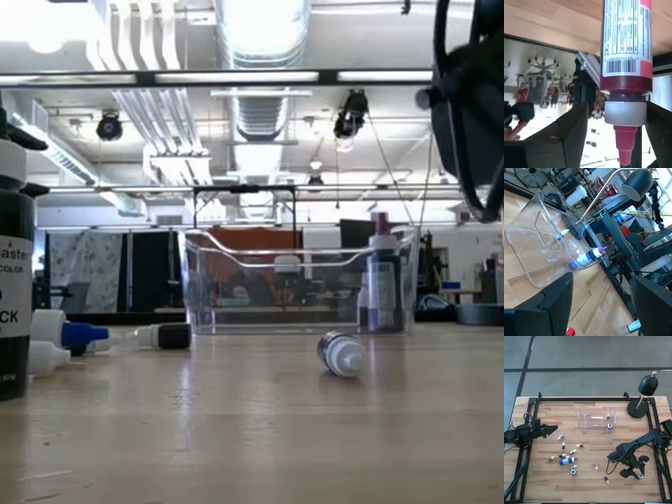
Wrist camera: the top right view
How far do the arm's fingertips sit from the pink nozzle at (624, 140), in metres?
0.025
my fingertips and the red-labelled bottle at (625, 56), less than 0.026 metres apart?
No.
